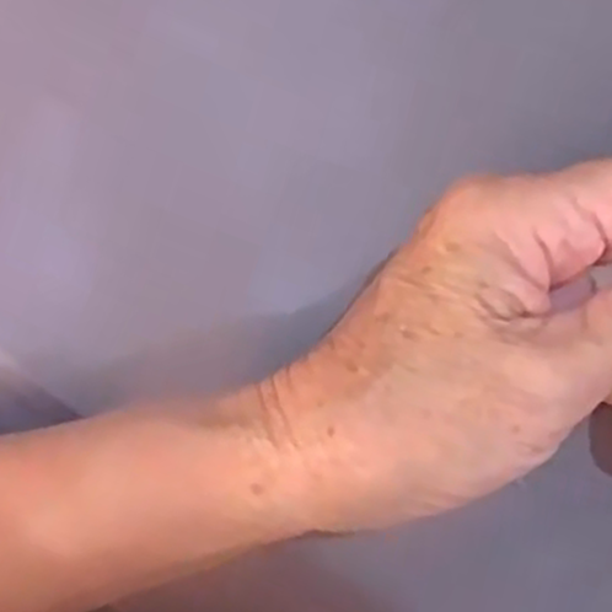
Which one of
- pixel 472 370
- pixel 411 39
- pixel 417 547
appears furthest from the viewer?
pixel 411 39

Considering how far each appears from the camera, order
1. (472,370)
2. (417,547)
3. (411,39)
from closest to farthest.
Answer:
(472,370)
(417,547)
(411,39)

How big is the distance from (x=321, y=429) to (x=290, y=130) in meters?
0.11

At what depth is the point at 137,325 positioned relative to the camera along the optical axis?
0.28m

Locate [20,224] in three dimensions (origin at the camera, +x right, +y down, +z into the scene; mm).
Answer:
(-86, -25, 294)

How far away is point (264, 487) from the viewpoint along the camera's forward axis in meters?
0.22

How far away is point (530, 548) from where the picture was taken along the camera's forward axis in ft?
0.88

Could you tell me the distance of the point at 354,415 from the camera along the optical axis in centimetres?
21.7

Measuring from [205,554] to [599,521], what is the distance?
0.11m

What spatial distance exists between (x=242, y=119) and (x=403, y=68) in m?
0.05

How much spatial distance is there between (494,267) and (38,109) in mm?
158

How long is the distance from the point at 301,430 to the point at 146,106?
0.412 ft

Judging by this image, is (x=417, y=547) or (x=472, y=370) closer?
(x=472, y=370)

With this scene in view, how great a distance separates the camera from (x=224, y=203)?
28.7 centimetres

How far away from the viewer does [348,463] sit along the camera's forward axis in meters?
0.22

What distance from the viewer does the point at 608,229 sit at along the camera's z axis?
225 millimetres

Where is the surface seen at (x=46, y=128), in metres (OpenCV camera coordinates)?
(-0.080, -0.055, 0.298)

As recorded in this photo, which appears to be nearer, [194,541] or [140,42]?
[194,541]

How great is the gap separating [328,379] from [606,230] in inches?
2.87

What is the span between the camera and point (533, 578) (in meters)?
0.27

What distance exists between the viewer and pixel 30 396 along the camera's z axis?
0.927 ft

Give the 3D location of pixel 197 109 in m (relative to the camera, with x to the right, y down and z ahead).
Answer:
(-0.033, -0.059, 0.294)

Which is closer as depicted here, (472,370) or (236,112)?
(472,370)
